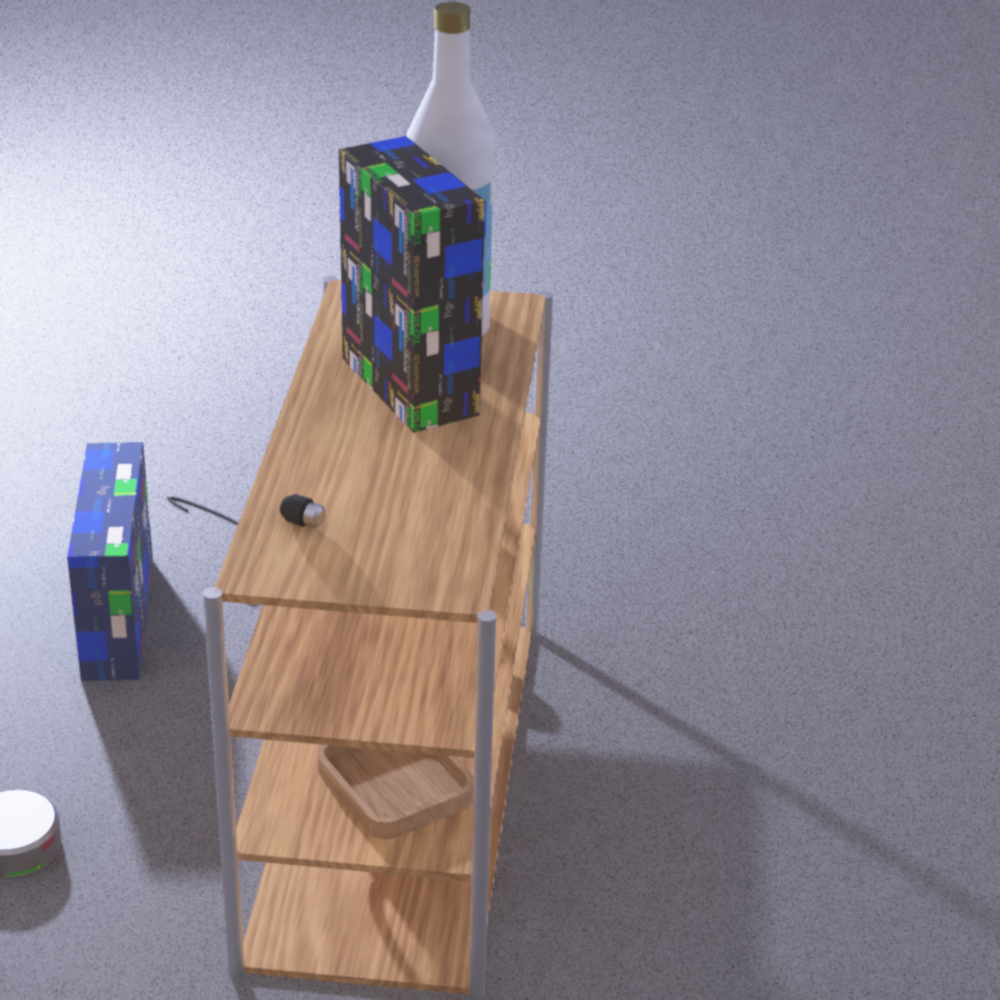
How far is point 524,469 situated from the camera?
193.9 centimetres

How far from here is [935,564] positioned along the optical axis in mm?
2298

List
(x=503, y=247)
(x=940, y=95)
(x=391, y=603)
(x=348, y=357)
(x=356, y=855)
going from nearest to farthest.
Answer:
(x=391, y=603)
(x=356, y=855)
(x=348, y=357)
(x=503, y=247)
(x=940, y=95)

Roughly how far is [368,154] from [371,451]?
0.247 m

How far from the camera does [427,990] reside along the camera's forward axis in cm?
175.5

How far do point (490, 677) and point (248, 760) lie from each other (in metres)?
0.514

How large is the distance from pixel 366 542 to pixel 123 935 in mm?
457

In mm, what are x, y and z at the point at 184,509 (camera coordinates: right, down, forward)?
(-358, 11, 2345)

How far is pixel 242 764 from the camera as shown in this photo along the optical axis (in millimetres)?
1990

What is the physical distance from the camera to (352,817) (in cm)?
172.8

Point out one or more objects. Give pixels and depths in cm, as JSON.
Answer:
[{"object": "box", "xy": [111, 561], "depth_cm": 200.9}, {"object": "tray", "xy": [395, 787], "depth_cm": 175.6}]

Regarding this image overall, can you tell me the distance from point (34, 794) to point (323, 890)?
0.286m

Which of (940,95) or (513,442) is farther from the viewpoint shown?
(940,95)

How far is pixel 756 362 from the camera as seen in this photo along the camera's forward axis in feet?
8.741

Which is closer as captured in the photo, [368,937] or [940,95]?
[368,937]

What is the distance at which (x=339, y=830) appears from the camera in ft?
5.626

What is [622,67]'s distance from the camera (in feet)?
11.439

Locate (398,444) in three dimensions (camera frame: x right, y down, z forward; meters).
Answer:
(-0.085, -0.046, 1.723)
